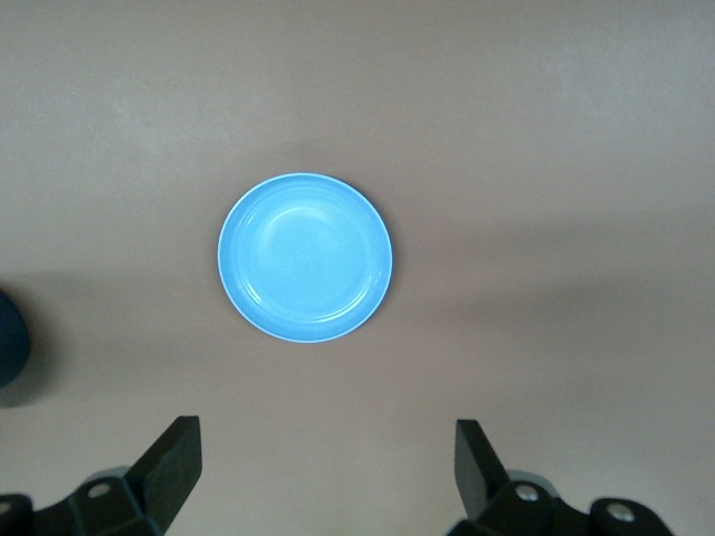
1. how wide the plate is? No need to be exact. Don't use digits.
One hundred ninety-nine millimetres.
